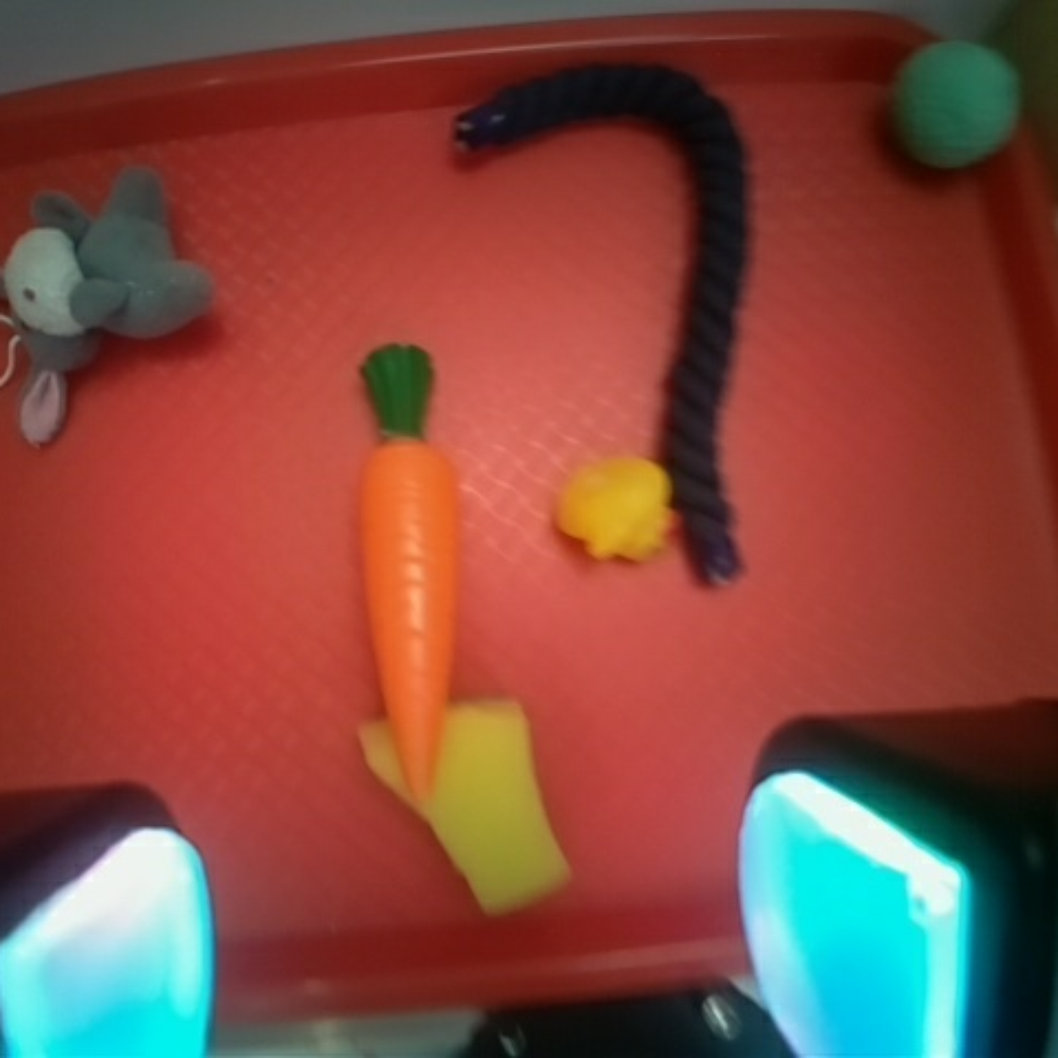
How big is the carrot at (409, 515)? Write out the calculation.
Real size ≈ 12.7 cm
Opposite edges: (409, 347), (409, 792)
Apparent size = 792 − 347 = 445 px
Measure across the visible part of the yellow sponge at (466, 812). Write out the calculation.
Real size ≈ 4.8 cm
Opposite edges: (444, 735), (496, 913)
Apparent size = √((496 − 444)² + (913 − 735)²) = 185 px
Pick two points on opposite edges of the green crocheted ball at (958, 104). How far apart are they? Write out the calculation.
Real size ≈ 3.9 cm
Opposite edges: (893, 104), (1017, 104)
Apparent size = 1017 − 893 = 124 px
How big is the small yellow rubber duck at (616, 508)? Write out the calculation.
Real size ≈ 3.1 cm
Opposite edges: (559, 505), (669, 511)
Apparent size = √((669 − 559)² + (511 − 505)²) = 110 px
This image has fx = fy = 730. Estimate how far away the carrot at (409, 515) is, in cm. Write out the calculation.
Depth = focal length × real size / apparent size = 730 × 12.7 / 445 = 20.8 cm
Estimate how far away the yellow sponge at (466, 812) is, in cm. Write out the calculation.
Depth = focal length × real size / apparent size = 730 × 4.8 / 185 = 18.9 cm
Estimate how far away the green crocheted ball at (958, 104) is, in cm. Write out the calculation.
Depth = focal length × real size / apparent size = 730 × 3.9 / 124 = 23.0 cm
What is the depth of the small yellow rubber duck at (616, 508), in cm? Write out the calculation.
Depth = focal length × real size / apparent size = 730 × 3.1 / 110 = 20.6 cm
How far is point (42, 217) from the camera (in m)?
0.209
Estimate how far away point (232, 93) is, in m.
0.233
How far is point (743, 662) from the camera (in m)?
0.219
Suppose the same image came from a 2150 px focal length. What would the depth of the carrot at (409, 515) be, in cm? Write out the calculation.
Depth = focal length × real size / apparent size = 2150 × 12.7 / 445 = 61.4 cm
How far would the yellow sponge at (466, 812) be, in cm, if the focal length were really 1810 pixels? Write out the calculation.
Depth = focal length × real size / apparent size = 1810 × 4.8 / 185 = 47.0 cm
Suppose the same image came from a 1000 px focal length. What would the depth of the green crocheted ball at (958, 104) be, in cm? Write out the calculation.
Depth = focal length × real size / apparent size = 1000 × 3.9 / 124 = 31.5 cm
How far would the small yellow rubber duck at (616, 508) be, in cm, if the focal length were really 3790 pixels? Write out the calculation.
Depth = focal length × real size / apparent size = 3790 × 3.1 / 110 = 106.8 cm
